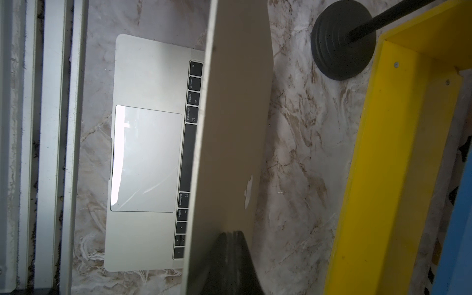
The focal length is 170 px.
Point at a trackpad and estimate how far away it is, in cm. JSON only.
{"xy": [148, 131], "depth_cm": 23.5}
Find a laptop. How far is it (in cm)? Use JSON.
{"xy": [190, 98], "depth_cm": 24.0}
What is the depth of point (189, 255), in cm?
6.5
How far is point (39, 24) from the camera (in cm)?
20.6
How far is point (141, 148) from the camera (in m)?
0.24
